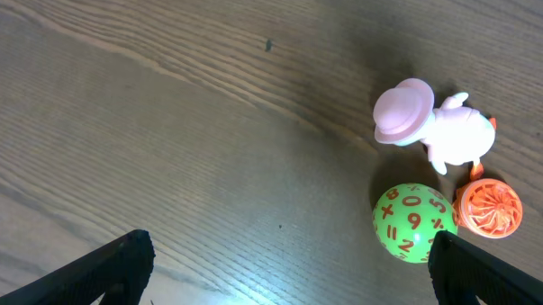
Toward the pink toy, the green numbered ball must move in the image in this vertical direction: up.
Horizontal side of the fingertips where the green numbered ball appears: right
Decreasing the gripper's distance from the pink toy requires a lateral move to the right.
